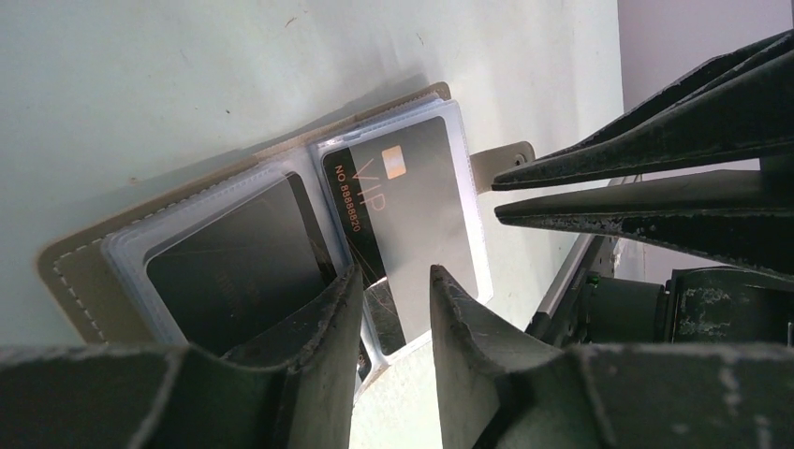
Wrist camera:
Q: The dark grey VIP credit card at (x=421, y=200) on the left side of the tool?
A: no
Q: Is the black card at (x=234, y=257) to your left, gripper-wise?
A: yes
